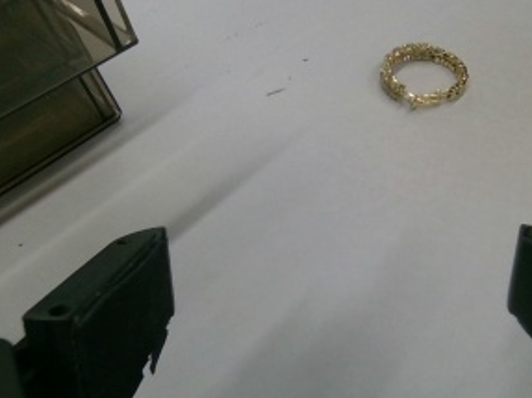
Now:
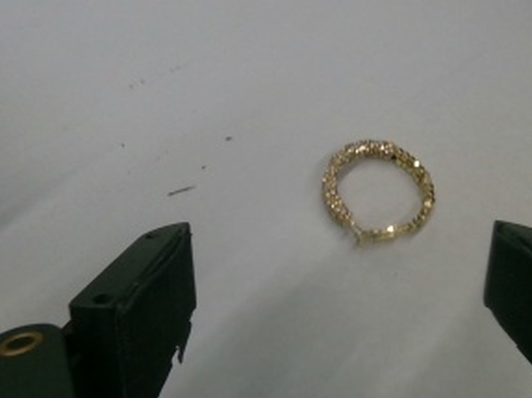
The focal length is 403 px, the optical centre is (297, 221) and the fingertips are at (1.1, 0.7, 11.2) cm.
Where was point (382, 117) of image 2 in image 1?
[422, 35]
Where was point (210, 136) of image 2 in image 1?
[291, 60]
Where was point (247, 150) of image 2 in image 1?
[320, 65]
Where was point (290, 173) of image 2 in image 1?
[354, 73]
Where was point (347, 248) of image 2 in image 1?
[404, 113]
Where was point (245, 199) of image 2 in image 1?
[322, 92]
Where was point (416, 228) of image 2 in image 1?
[455, 95]
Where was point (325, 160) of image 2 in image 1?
[380, 63]
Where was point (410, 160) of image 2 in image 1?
[446, 54]
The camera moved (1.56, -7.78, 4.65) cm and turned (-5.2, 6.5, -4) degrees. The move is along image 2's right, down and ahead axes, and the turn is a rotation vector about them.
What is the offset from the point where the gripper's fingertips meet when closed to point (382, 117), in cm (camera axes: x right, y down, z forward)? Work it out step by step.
Match in image 1: (422, 35)
Lens distortion: small
Corrected for the turn = (422, 35) rotated by (5.2, -6.5, 4) degrees = (392, 3)
Parallax in y = 3 - 117 = -114 px
Pixels from centre = 3 - 221 = -218 px
Depth = (focal length · move down - pixels from centre · move ahead) / parallax = (403 · (-7.78) - (-218) · 4.65) / (-114) = (-3135.34 - (-1013.7)) / (-114) = -2121.64 / (-114) = 18.6 cm
Right of the camera = (x - centre x) · depth / focal length = (382 - 297) · 18.6 / 403 = 3.9 cm
Down from the camera = (y - centre y) · depth / focal length = (117 - 221) · 18.6 / 403 = -4.8 cm
From the fingertips = (right, down, depth) - fingertips = (3.9, -4.8, 18.6) - (1.1, 0.7, 11.2) = (2.8, -5.5, 7.4) cm
Between the fingers? no
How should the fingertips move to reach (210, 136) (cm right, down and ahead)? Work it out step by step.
Match in image 1: (291, 60)
Lens distortion: small
Corrected for the turn = (291, 60) rotated by (5.2, -6.5, 4) degrees = (257, 13)
Parallax in y = 13 - 136 = -123 px
Pixels from centre = 13 - 221 = -208 px
Depth = (focal length · move down - pixels from centre · move ahead) / parallax = (403 · (-7.78) - (-208) · 4.65) / (-123) = (-3135.34 - (-967.2)) / (-123) = -2168.14 / (-123) = 17.6 cm
Right of the camera = (x - centre x) · depth / focal length = (210 - 297) · 17.6 / 403 = -3.8 cm
Down from the camera = (y - centre y) · depth / focal length = (136 - 221) · 17.6 / 403 = -3.7 cm
From the fingertips = (right, down, depth) - fingertips = (-3.8, -3.7, 17.6) - (1.1, 0.7, 11.2) = (-4.9, -4.4, 6.4) cm
Between the fingers? no
